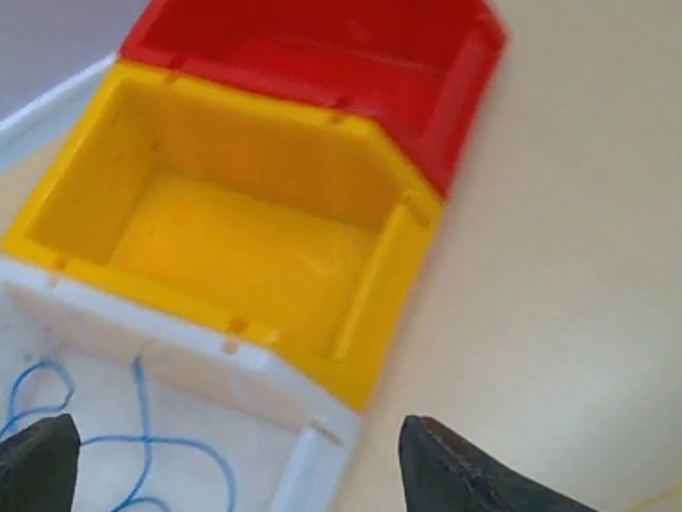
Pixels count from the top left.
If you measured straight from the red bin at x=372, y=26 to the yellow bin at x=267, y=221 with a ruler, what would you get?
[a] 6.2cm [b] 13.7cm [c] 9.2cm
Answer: [b] 13.7cm
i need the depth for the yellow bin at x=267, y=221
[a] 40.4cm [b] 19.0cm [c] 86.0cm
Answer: [a] 40.4cm
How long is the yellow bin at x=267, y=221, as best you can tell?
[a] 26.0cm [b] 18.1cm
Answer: [b] 18.1cm
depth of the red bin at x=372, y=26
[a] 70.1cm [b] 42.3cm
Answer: [b] 42.3cm
